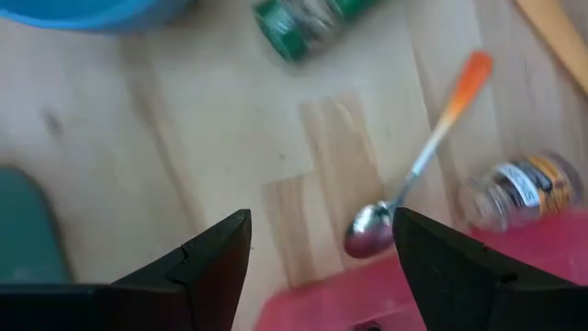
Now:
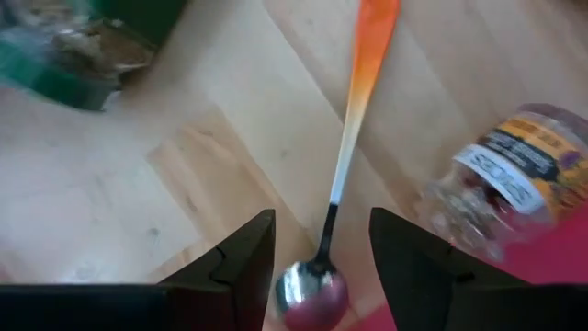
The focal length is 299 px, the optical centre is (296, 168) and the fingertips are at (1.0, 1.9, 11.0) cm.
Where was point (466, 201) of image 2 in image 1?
[497, 191]
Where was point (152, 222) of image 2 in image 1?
[284, 149]
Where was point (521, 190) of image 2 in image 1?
[530, 193]
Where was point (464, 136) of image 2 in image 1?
[498, 155]
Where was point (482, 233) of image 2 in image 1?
[501, 210]
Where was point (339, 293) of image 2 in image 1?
[388, 234]
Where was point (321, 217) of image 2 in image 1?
[397, 181]
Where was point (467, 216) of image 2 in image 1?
[495, 199]
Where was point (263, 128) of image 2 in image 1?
[381, 113]
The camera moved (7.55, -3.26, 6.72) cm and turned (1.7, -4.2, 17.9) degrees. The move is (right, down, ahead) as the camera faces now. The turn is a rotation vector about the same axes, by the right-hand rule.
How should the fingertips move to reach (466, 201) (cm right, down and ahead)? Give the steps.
In image 1: (497, 191)
Lens distortion: small
With the camera's turn undone = (497, 191) rotated by (-1.7, 4.2, -17.9) degrees = (529, 131)
Disparity in y = 131 − 201 = -70 px
Pixels from centre = 131 − 168 = -37 px
Depth = (focal length × move down − pixels from centre × move ahead) ÷ disparity = (299 × (-3.26) − (-37) × 6.72) ÷ (-70) = (-974.74 − (-248.64)) ÷ (-70) = -726.1 ÷ (-70) = 10.4 cm
Right of the camera = (x − centre x) × depth ÷ focal length = (466 − 296) × 10.4 ÷ 299 = 5.9 cm
Down from the camera = (y − centre y) × depth ÷ focal length = (201 − 168) × 10.4 ÷ 299 = 1.1 cm
From the fingertips = (right, down, depth) − fingertips = (5.9, 1.1, 10.4) − (1.0, 1.9, 11.0) = (4.9, -0.8, -0.6) cm
Between the fingers? maybe
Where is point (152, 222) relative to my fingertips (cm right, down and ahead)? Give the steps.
In image 1: (284, 149)
Lens distortion: small
With the camera's turn undone = (284, 149) rotated by (-1.7, 4.2, -17.9) degrees = (302, 159)
Disparity in x = 302 − 152 = 150 px
Pixels from centre = 302 − 296 = 6 px
Depth = (focal length × move right − pixels from centre × move ahead) ÷ disparity = (299 × 7.55 − 6 × 6.72) ÷ 150 = (2257.45 − 40.32) ÷ 150 = 2217.13 ÷ 150 = 14.8 cm
Right of the camera = (x − centre x) × depth ÷ focal length = (152 − 296) × 14.8 ÷ 299 = -7.1 cm
Down from the camera = (y − centre y) × depth ÷ focal length = (222 − 168) × 14.8 ÷ 299 = 2.7 cm
From the fingertips = (right, down, depth) − fingertips = (-7.1, 2.7, 14.8) − (1.0, 1.9, 11.0) = (-8.1, 0.8, 3.8) cm
Between the fingers? no
